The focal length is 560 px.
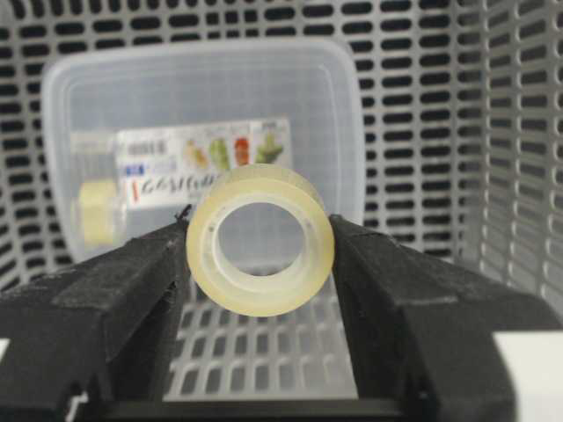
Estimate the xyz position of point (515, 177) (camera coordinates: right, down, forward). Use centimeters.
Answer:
(17.1, -2.1, 39.0)

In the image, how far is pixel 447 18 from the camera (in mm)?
424

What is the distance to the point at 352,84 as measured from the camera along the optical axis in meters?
0.361

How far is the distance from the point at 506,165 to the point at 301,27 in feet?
0.589

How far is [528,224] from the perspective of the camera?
1.252 ft

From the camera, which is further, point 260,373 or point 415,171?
point 415,171

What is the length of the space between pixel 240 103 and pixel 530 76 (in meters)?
0.193

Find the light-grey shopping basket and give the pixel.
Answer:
(510, 132)

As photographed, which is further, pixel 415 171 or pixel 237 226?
pixel 415 171

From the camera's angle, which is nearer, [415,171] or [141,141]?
[141,141]

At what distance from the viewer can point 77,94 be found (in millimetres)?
363

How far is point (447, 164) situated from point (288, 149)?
154mm

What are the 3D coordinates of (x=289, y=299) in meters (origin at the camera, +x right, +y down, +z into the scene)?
(0.005, 0.026, 0.161)

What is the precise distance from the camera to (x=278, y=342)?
39.9 centimetres

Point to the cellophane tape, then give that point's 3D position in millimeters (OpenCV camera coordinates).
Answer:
(261, 240), at (-7, 23, 384)

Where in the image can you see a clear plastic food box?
(203, 88)

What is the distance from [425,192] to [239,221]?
16.6 cm

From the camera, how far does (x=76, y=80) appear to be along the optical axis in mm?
361

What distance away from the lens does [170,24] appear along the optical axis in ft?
1.327

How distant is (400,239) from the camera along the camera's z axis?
1.517 feet
